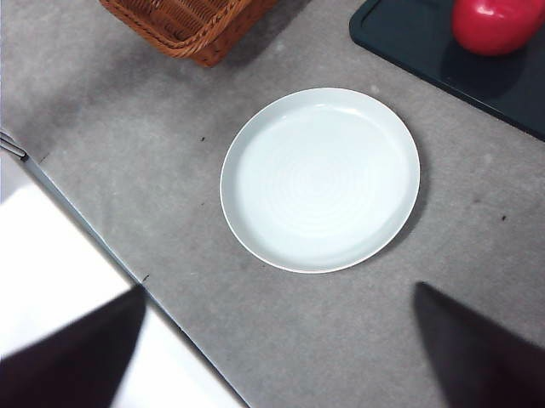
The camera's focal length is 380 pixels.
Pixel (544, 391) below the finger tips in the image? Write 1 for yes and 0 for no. 1
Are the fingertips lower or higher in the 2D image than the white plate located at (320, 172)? lower
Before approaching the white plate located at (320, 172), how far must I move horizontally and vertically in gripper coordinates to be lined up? right: 40 millimeters / down: 34 millimeters
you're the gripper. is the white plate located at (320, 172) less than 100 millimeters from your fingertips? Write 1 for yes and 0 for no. 0
